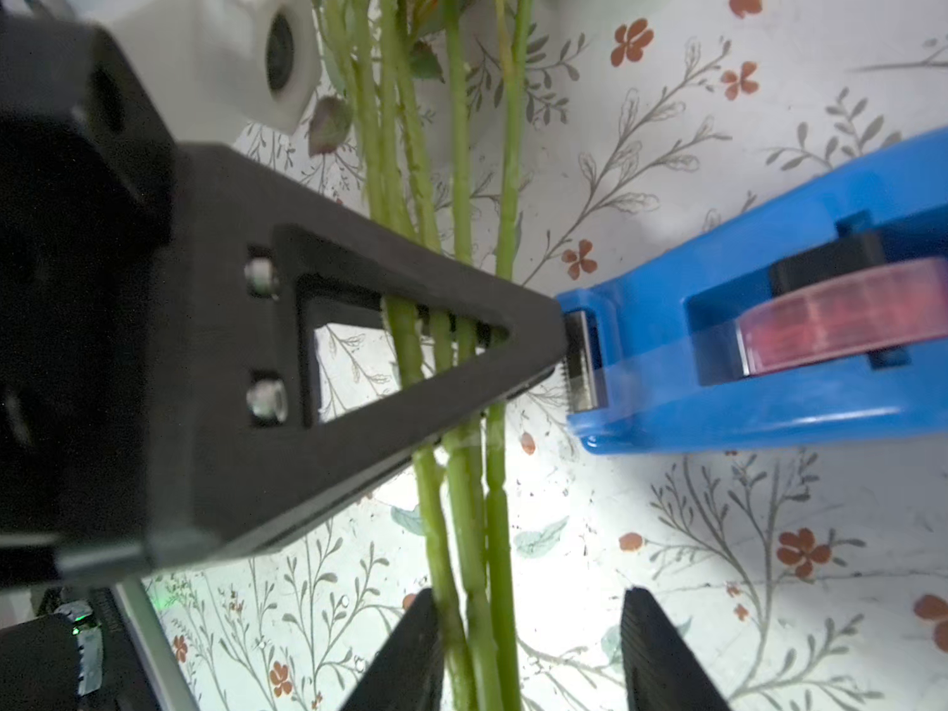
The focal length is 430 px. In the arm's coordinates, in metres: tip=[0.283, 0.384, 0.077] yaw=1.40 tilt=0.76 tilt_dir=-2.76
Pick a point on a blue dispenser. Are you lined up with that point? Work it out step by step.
Blue dispenser: pixel (852, 296)
Going straight down, the gripper lands at: (614, 555)
Offset right in the picture ≈ 0.065 m
Offset up in the picture ≈ 0.061 m
Picture right, in the arm's axes = (cos(yaw), sin(yaw)) = (cos(1.40), sin(1.40)) = (0.170, 0.985)
Picture up, in the arm's axes = (-sin(yaw), cos(yaw)) = (-0.985, 0.170)
Move = offset right · picture right + offset up · picture up = 0.065 · (0.170, 0.985) + 0.061 · (-0.985, 0.170) = (-0.049, 0.074) m
Goal = tip + move = (0.283, 0.384) + (-0.049, 0.074) = (0.234, 0.458) m
Distance to move = √((-0.049)² + 0.074²) = 0.089 m
Lined up (within 0.02 m)? 0.089 ≥ 0.02, so no
